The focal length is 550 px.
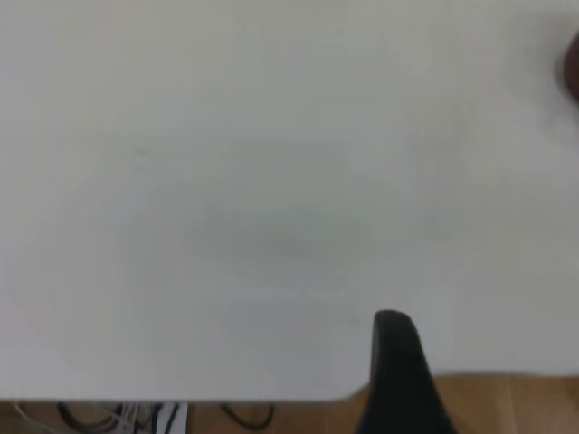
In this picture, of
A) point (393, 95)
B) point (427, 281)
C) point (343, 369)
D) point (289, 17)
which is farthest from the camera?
point (289, 17)

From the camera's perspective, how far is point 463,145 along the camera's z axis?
0.555 meters

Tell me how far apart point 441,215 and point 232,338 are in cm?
22.4

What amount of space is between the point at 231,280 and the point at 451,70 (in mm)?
326

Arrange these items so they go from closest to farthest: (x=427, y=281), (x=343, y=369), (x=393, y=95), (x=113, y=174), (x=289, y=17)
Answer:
(x=343, y=369), (x=427, y=281), (x=113, y=174), (x=393, y=95), (x=289, y=17)

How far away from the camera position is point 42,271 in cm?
49.9

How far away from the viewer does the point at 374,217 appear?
52.1cm

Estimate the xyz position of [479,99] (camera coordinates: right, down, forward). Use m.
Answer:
(0.190, -0.128, 0.578)

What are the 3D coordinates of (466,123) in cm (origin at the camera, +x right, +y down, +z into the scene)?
(17.3, -10.2, 56.5)

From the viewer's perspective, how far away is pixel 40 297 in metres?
0.489

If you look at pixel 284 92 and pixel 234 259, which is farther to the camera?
pixel 284 92

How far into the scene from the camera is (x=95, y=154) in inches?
21.66

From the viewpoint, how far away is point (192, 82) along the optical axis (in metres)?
0.587

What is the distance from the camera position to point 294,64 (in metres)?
0.597

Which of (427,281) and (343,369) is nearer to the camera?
(343,369)

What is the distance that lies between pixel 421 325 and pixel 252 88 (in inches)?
11.66

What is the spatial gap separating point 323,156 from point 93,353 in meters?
0.276

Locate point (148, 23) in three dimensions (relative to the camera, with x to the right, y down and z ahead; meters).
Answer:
(-0.163, -0.222, 0.621)

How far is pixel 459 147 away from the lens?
553mm

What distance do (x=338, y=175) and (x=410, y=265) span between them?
11.2 cm

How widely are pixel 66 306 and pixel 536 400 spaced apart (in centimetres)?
125.4

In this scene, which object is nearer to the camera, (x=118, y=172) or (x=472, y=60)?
(x=118, y=172)

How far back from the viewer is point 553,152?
55.1 cm
